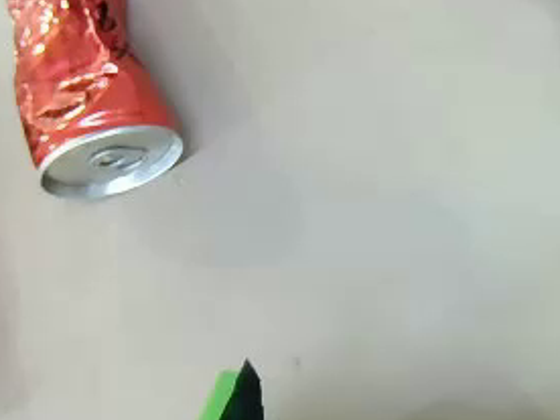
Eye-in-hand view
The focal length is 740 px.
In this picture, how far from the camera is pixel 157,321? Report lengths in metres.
about 0.270m
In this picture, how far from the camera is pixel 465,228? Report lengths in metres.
about 0.237m
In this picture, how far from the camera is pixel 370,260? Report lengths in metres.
about 0.246m
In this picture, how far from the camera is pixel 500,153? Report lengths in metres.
about 0.235m
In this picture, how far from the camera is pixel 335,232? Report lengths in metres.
about 0.251m
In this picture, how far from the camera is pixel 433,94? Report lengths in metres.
about 0.244m
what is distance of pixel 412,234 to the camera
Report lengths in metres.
about 0.242m
